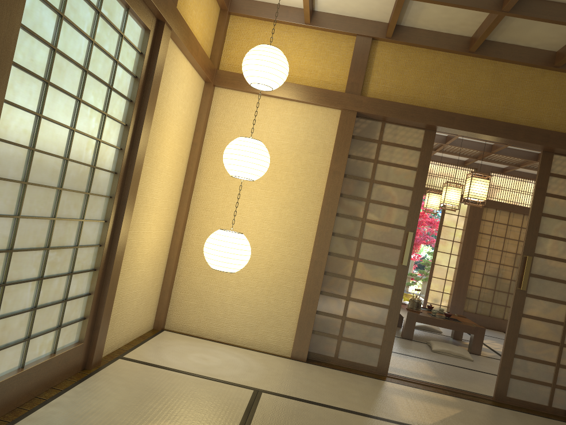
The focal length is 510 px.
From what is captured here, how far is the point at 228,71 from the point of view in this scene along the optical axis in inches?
179

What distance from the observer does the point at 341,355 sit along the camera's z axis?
4.57 meters

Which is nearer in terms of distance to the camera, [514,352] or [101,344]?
[101,344]

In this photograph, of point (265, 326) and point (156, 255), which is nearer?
point (156, 255)

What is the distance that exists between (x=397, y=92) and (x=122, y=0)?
8.46ft

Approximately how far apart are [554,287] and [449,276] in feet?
17.6

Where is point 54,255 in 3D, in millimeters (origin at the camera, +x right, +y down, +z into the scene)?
(-1160, 216, 2588)

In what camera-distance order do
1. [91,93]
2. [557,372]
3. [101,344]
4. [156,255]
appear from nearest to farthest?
[91,93], [101,344], [156,255], [557,372]

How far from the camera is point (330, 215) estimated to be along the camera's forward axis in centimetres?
445

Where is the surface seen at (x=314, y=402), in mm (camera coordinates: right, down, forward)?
(211, 1268, 3404)

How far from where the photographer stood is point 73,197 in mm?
2662

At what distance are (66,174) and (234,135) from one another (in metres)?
2.21

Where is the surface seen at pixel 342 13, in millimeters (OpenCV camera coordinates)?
(517, -1738, 4462)

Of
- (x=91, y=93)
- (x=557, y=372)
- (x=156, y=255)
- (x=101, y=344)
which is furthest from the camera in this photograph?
(x=557, y=372)

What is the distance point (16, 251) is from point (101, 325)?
111 cm

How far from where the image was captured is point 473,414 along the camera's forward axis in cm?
388

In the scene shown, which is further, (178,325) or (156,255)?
(178,325)

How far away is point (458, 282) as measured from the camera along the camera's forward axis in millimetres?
9514

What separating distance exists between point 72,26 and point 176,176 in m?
2.02

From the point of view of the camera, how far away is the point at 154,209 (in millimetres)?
3886

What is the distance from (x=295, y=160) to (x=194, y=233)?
112 centimetres

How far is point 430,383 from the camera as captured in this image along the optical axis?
4.55 metres

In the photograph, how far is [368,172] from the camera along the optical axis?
15.2 ft
